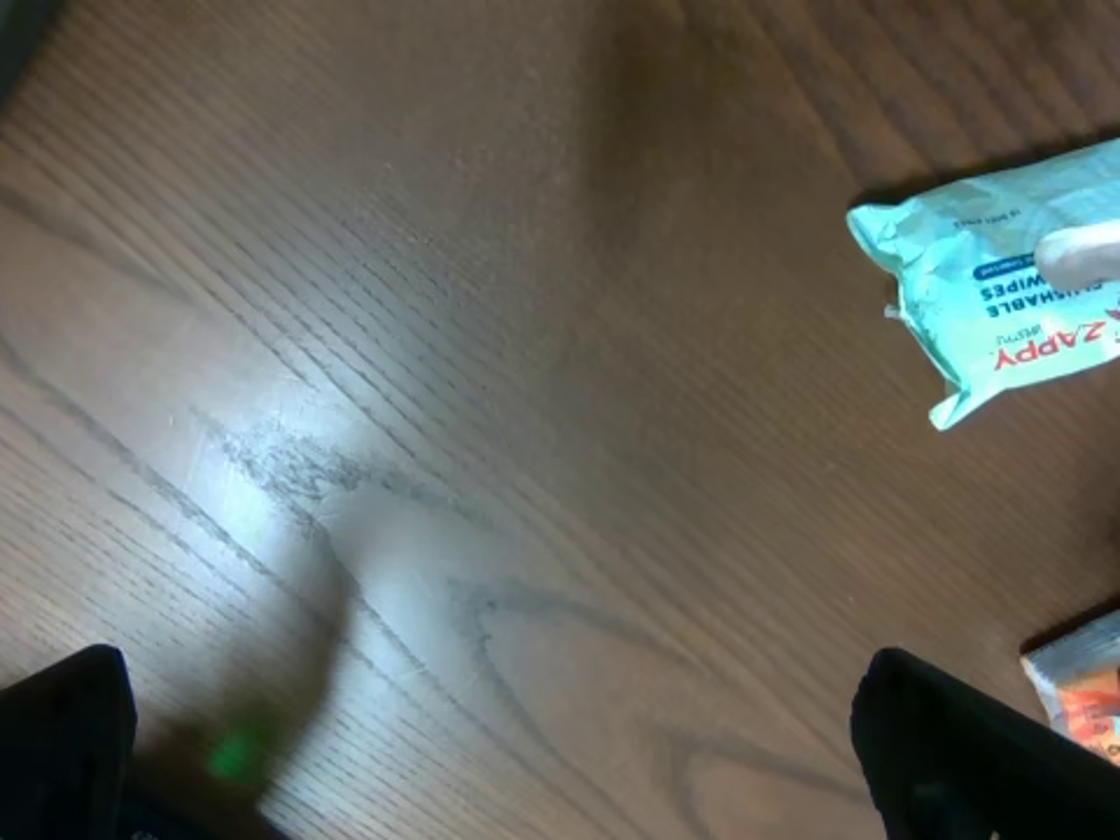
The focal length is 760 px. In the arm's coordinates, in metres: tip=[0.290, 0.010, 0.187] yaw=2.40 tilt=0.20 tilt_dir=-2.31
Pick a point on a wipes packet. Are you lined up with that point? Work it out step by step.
Wipes packet: at (1058, 257)
Going straight down, the gripper lands at: (488, 378)
Error right in the picture: about 0.181 m
Error up in the picture: about 0.048 m
Picture right, in the arm's axes = (cos(yaw), sin(yaw)) = (cos(2.40), sin(2.40)) = (-0.737, 0.675)
Picture up, in the arm's axes = (-sin(yaw), cos(yaw)) = (-0.675, -0.737)
Move = error right * picture right + error up * picture up = 0.181 * (-0.737, 0.675) + 0.048 * (-0.675, -0.737) = (-0.166, 0.087) m
Target = tip + move = (0.290, 0.010) + (-0.166, 0.087) = (0.124, 0.097) m
Length of the move = sqrt((-0.166)^2 + 0.087^2) = 0.187 m
Lined up (within 0.02 m)? 0.187 >= 0.02, so no
